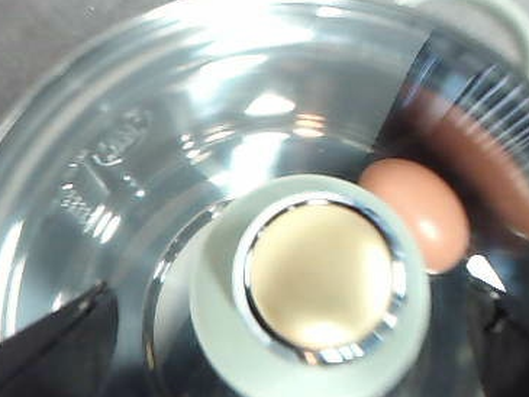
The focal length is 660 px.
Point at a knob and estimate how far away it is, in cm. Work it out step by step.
Location: (318, 290)
Edge pixels: (268, 224), (374, 329)
Size in pixels = √((374 - 268)² + (329 - 224)²) = 149 px
Actual size ≈ 3.9 cm
Distance from the camera = focal length × actual size / size in pixels = 660 × 3.9 / 149 = 17.3 cm
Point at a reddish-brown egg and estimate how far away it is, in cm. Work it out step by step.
Location: (419, 209)
Edge pixels: (385, 159), (461, 258)
Size in pixels = √((461 - 385)² + (258 - 159)²) = 125 px
Actual size ≈ 5.7 cm
Distance from the camera = focal length × actual size / size in pixels = 660 × 5.7 / 125 = 30.1 cm
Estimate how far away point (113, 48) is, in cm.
24.9
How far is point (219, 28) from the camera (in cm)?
25.6
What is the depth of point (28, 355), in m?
0.098
